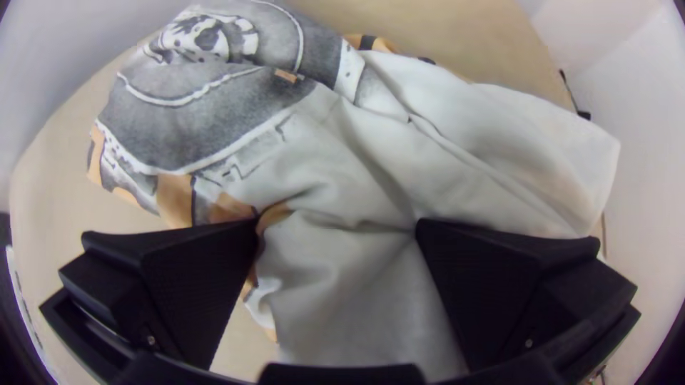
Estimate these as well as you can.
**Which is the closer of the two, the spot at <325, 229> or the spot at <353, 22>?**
The spot at <325, 229>.

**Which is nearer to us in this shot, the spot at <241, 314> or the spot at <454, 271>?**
The spot at <454, 271>.

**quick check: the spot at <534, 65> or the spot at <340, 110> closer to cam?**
The spot at <340, 110>.

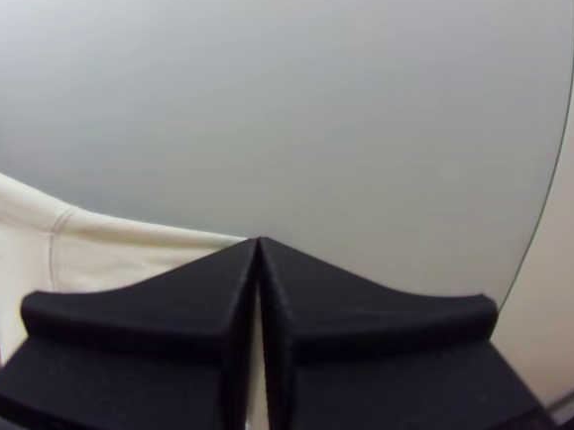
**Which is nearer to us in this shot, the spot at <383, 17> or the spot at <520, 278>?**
The spot at <383, 17>.

